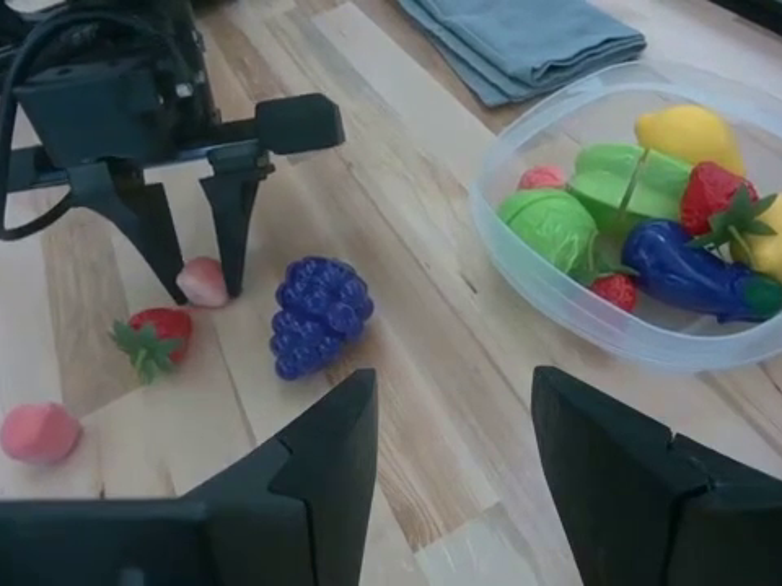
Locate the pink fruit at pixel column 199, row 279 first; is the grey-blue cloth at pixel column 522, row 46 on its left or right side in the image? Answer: right
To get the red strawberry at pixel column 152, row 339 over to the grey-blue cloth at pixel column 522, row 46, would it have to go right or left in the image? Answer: right
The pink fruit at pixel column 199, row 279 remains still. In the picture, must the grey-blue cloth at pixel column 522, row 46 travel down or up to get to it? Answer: down
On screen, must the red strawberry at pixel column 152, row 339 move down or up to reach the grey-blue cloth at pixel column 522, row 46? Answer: up
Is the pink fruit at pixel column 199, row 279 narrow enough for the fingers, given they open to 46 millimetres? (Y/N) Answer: Y
